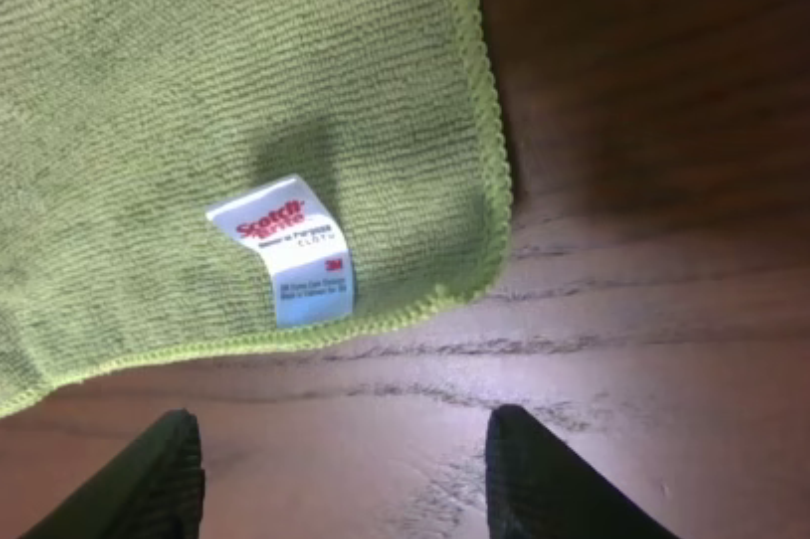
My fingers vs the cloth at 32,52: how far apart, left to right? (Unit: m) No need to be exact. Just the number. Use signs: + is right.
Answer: -0.07
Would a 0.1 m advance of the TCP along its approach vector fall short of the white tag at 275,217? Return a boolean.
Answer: False
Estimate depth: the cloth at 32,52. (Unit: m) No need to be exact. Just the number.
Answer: 0.15
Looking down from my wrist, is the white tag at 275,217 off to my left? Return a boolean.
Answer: True
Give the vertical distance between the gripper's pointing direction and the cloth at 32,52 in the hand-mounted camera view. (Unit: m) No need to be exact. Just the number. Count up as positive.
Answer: 0.04
